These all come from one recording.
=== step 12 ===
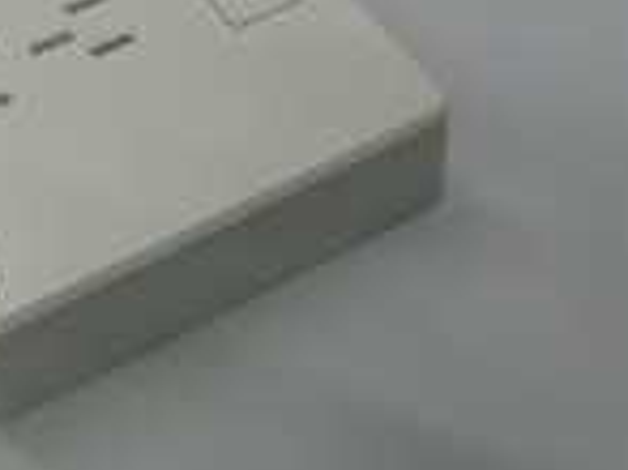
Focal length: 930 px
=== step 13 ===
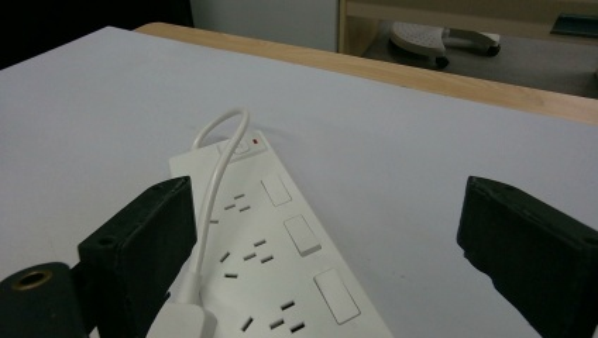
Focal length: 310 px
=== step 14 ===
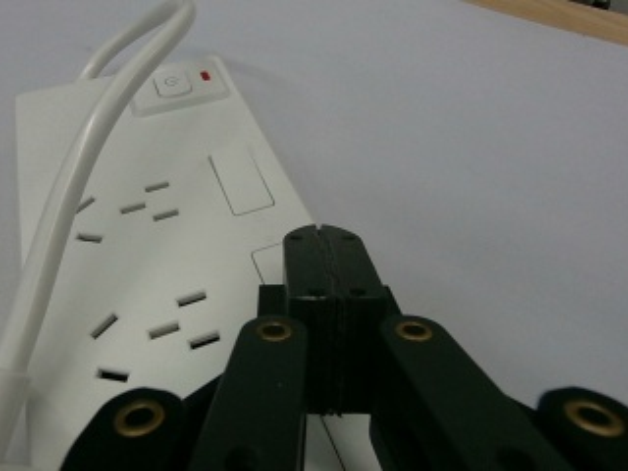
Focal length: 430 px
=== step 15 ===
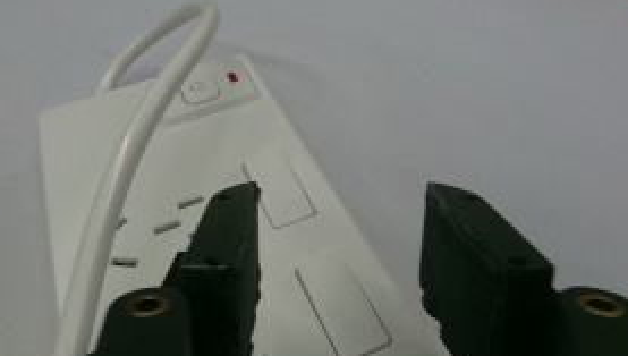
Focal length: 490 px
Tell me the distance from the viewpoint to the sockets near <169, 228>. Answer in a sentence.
I'd say 14.4 centimeters.
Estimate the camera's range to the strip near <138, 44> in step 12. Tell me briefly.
Roughly 15.8 centimeters from the viewpoint.
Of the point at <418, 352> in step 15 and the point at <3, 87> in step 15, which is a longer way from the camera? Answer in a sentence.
It's the point at <3, 87> in step 15.
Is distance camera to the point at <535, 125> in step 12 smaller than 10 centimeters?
No.
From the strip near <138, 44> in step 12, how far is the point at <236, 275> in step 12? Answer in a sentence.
That's roughly 4.4 centimeters.
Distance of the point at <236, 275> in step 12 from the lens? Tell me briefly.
About 15.1 centimeters from the camera.
